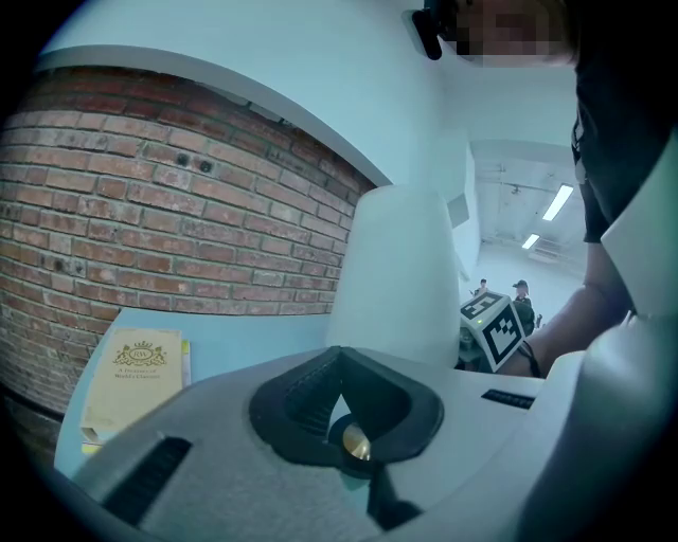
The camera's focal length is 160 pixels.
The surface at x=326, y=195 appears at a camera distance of 24.1 inches.
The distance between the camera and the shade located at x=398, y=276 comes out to 4.6 inches.
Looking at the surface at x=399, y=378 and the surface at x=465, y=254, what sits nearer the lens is the surface at x=399, y=378.
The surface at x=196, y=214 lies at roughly 13.8 inches from the camera.
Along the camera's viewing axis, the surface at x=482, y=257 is 153.6 inches out.
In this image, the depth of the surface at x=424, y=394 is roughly 1.9 inches.
